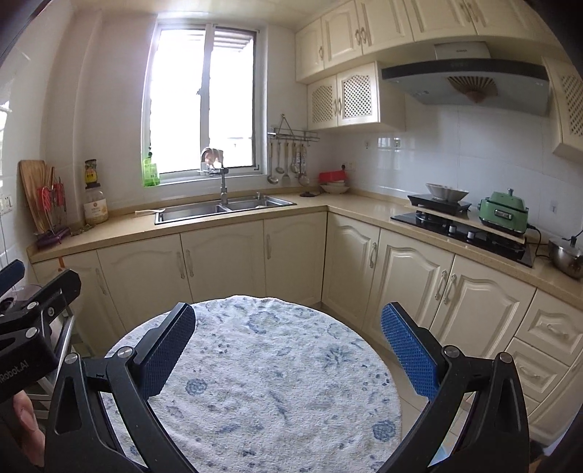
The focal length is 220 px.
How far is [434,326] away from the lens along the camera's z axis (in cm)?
79.0

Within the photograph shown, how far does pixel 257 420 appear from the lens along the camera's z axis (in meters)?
0.24

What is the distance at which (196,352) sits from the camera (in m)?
0.37

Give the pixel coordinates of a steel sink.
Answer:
(225, 211)

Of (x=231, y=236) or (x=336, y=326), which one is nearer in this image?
(x=336, y=326)

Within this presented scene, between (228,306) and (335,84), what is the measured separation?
158.5 cm

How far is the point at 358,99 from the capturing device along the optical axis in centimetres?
119.2

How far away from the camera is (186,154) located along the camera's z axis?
1.39 m

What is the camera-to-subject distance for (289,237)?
1.23 m

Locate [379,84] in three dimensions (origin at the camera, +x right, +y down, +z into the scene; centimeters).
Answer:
(56.3, -92.9, 102.9)

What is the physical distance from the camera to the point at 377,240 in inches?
40.61

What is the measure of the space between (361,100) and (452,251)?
1061 millimetres

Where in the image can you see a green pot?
(504, 212)

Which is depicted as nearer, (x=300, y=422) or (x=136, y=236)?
(x=300, y=422)

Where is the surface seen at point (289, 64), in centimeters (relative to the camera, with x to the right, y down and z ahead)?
(2.9, -142.8, 143.2)

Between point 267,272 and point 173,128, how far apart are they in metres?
1.17

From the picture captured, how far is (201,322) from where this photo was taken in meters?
0.46

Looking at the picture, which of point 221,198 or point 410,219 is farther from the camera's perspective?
point 221,198

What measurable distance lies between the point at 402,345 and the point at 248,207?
1.25 metres
